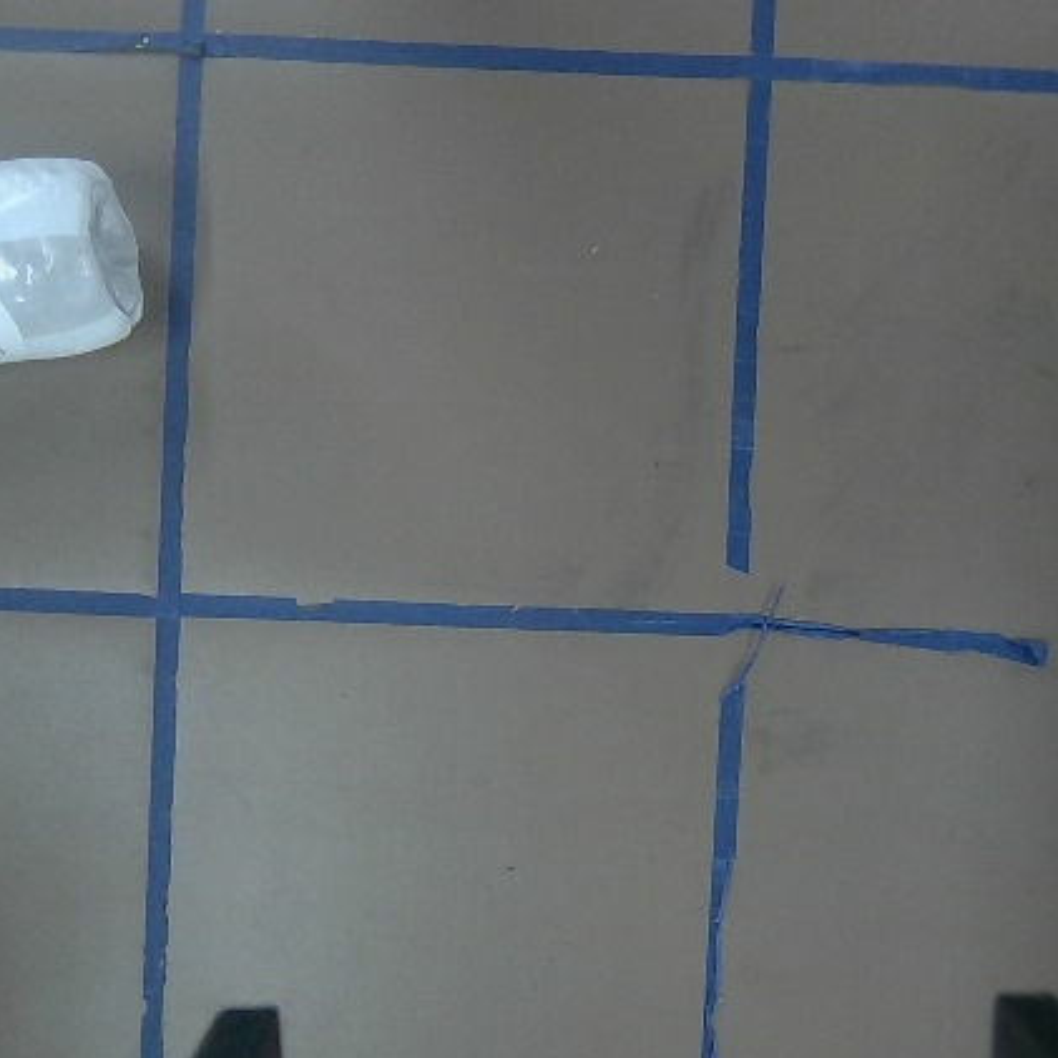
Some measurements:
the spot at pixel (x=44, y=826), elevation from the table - 0 mm
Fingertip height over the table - 345 mm
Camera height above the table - 503 mm
